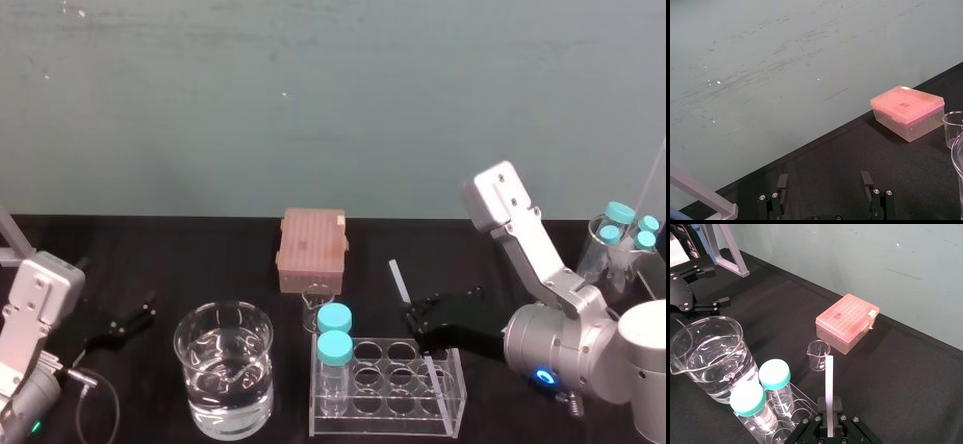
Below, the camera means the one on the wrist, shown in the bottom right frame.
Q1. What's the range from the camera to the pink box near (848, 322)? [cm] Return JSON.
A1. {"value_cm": 35.5}

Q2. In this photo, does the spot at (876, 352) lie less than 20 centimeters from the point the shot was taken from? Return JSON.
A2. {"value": false}

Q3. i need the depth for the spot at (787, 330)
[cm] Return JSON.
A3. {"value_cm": 41.3}

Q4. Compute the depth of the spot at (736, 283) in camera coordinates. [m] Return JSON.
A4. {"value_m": 0.544}

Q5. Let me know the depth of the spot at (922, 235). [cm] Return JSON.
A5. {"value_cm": 52.8}

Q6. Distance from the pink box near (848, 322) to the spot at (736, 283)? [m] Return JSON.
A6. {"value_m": 0.385}

